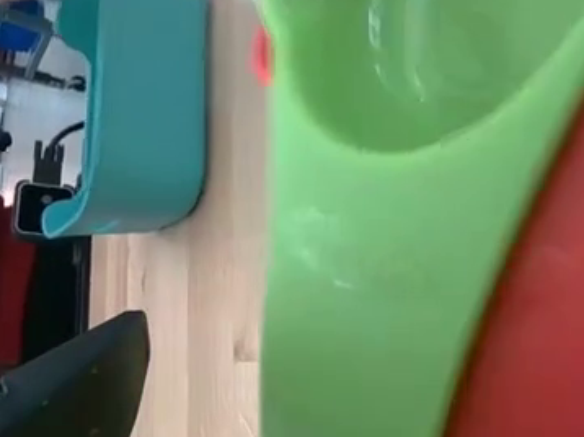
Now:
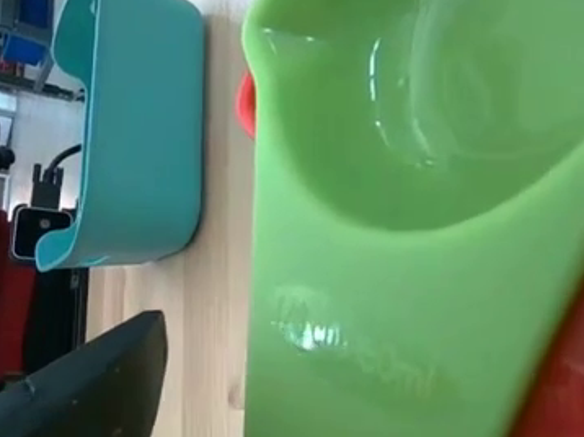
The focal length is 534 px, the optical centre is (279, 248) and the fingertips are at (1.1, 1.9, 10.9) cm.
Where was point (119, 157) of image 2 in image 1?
[127, 125]
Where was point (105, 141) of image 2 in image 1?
[113, 110]
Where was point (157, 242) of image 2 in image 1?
[162, 209]
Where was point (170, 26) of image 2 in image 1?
out of view
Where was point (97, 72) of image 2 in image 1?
[102, 45]
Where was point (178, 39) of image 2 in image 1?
[181, 13]
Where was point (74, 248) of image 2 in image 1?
[82, 214]
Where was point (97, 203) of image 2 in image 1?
[105, 169]
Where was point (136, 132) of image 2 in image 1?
[144, 102]
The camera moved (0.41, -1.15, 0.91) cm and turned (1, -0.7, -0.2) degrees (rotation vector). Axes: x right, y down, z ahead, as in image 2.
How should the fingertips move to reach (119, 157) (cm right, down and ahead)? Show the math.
Same point in image 1: (127, 125)
Lens distortion: small
Without the rotation = (127, 125) rotated by (-1, 0.7, 0.2) degrees = (135, 135)
Disparity in y = 135 - 157 = -22 px
Pixels from centre = 135 - 248 = -113 px
Depth = (focal length × move down - pixels from centre × move ahead) / disparity = (534 × (-1.15) - (-113) × 0.91) / (-22) = (-614.1 - (-102.83)) / (-22) = -511.27 / (-22) = 23.2 cm
Right of the camera = (x - centre x) × depth / focal length = (119 - 279) × 23.2 / 534 = -7.0 cm
Down from the camera = (y - centre y) × depth / focal length = (157 - 248) × 23.2 / 534 = -4.0 cm
From the fingertips = (right, down, depth) - fingertips = (-7.0, -4.0, 23.2) - (1.1, 1.9, 10.9) = (-8.1, -5.9, 12.3) cm
Between the fingers? no
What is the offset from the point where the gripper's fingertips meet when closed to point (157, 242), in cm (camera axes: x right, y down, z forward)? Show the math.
Same point in image 1: (162, 209)
Lens distortion: small
Without the rotation = (162, 209) rotated by (-1, 0.7, 0.2) degrees = (169, 218)
Disparity in y = 218 - 242 = -24 px
Pixels from centre = 218 - 248 = -30 px
Depth = (focal length × move down - pixels from centre × move ahead) / disparity = (534 × (-1.15) - (-30) × 0.91) / (-24) = (-614.1 - (-27.3)) / (-24) = -586.8 / (-24) = 24.4 cm
Right of the camera = (x - centre x) × depth / focal length = (157 - 279) × 24.4 / 534 = -5.6 cm
Down from the camera = (y - centre y) × depth / focal length = (242 - 248) × 24.4 / 534 = -0.3 cm
From the fingertips = (right, down, depth) - fingertips = (-5.6, -0.3, 24.4) - (1.1, 1.9, 10.9) = (-6.7, -2.2, 13.5) cm
Between the fingers? no
